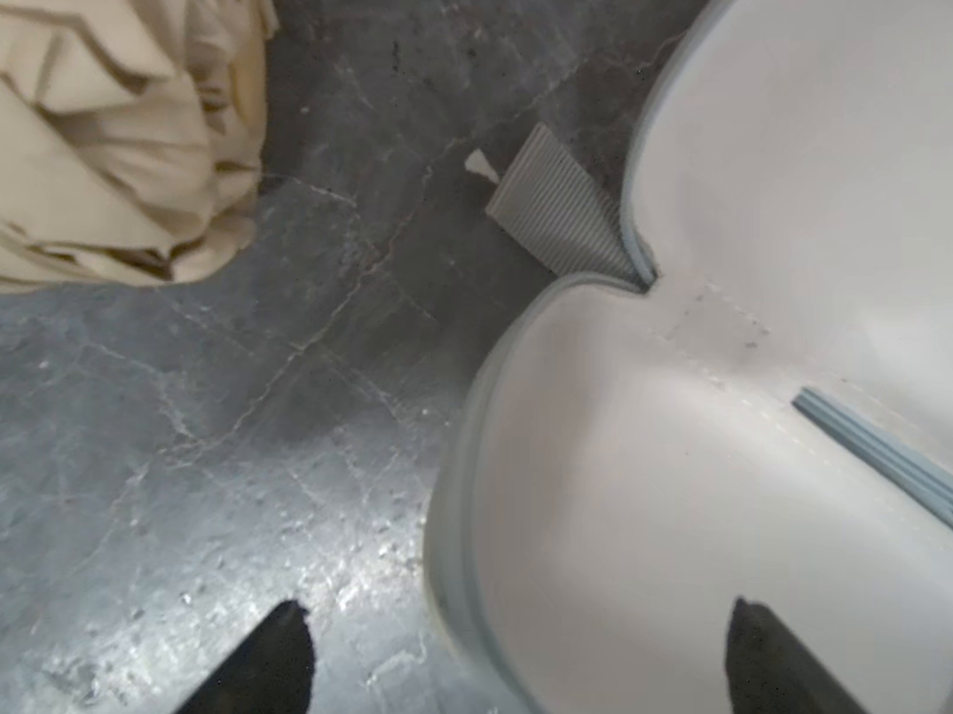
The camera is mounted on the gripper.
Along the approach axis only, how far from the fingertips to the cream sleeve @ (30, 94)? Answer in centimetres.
0.9 cm
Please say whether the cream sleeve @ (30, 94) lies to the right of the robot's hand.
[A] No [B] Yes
[A]
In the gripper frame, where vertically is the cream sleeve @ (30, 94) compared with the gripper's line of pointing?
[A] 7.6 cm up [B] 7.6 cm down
[A]
